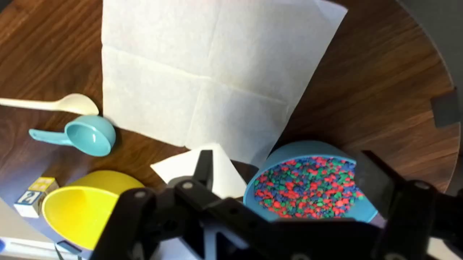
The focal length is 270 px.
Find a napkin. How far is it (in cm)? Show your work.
Pixel: (213, 72)
Opposite edges: (102, 83), (308, 83)
Span in pixels = 308 − 102 = 206 px
Real span ≈ 25.3 cm
Distance from the camera = focal length × real span / span in pixels = 270 × 25.3 / 206 = 33.2 cm
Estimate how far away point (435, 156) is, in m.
0.365
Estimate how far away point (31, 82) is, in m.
0.342
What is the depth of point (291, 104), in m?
0.332
